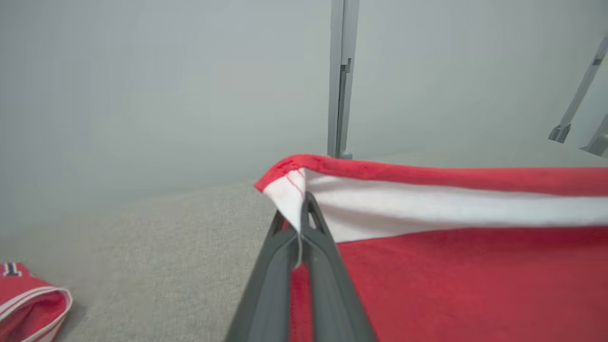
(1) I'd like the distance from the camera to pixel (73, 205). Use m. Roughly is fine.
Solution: 0.55 m.
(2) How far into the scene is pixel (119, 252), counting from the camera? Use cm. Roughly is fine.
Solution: 25 cm.
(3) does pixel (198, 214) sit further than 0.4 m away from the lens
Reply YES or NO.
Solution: NO.
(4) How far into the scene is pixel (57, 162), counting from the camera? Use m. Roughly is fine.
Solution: 0.49 m.
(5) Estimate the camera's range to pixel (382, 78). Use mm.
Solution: 632 mm.
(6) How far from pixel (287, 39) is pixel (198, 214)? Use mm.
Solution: 435 mm.
